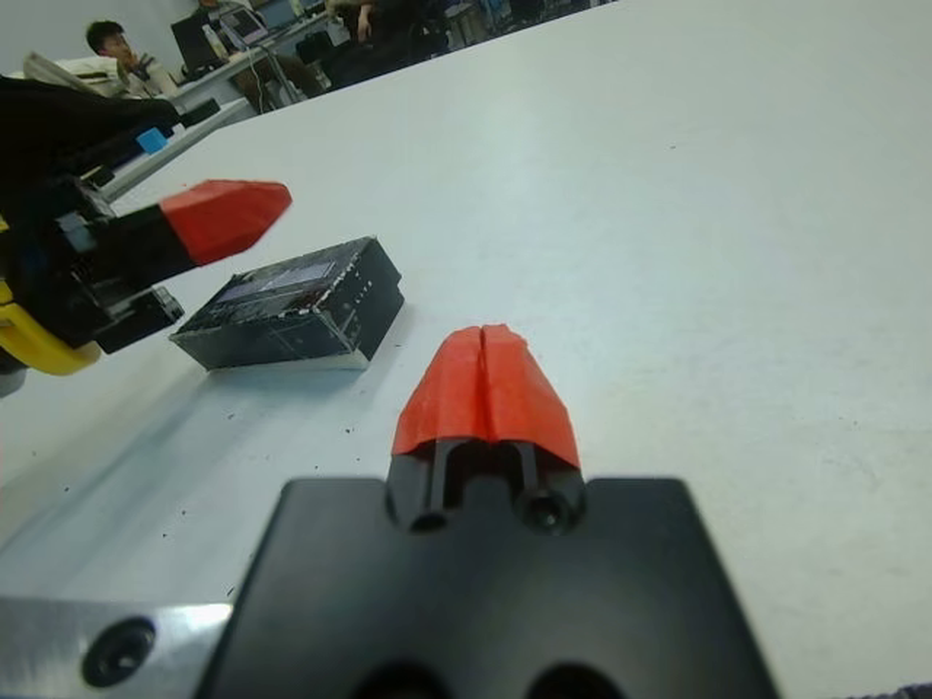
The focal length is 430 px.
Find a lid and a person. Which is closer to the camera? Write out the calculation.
Lid: pixel (299, 305), depth ~ 18.6 cm
Person: pixel (109, 44), depth ~ 174.2 cm
Compare the depths: 18.6 < 174.2
Closer: lid
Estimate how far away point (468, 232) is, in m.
0.258
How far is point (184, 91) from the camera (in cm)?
172.3
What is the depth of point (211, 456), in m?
0.192
